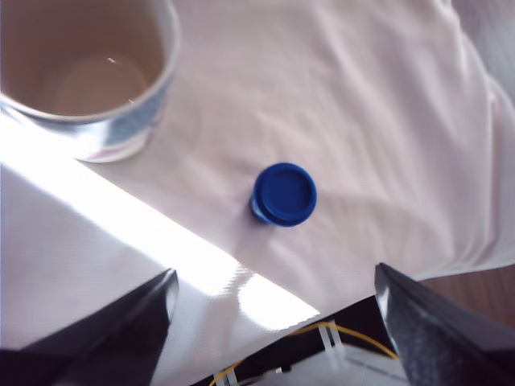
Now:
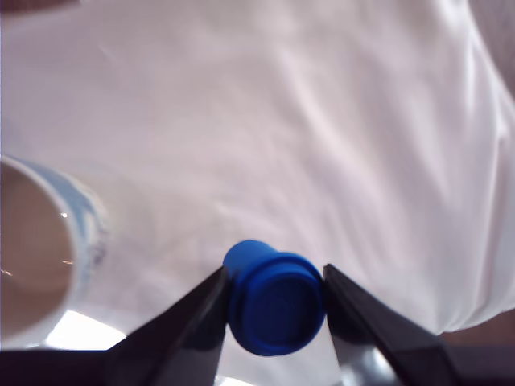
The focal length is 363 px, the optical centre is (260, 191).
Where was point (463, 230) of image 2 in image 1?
[472, 160]
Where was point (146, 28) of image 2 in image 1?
out of view
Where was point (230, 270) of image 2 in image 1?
on the gripper
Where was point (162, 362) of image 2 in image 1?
on the gripper
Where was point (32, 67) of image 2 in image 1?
out of view
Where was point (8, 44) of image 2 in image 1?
out of view
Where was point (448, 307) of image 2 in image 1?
[463, 238]
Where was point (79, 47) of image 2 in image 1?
out of view
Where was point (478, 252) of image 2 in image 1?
[487, 185]
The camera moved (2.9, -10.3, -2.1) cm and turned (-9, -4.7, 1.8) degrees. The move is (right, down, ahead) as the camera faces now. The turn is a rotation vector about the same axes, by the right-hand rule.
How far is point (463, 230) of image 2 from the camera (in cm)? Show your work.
Match in image 1: (472, 160)
Lens distortion: small
Corrected for the turn = (472, 160) rotated by (9, 4.7, -1.8) degrees = (519, 90)
Parallax in y = 90 − 230 = -140 px
Pixels from centre = 90 − 191 = -101 px
Depth = (focal length × move down − pixels from centre × move ahead) / parallax = (363 × (-10.3) − (-101) × (-2.1)) / (-140) = (-3738.9 − 212.1) / (-140) = -3951 / (-140) = 28.2 cm
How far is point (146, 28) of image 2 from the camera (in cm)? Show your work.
Match in image 1: out of view, so can't triangulate
Depth ≈ 22.7 cm
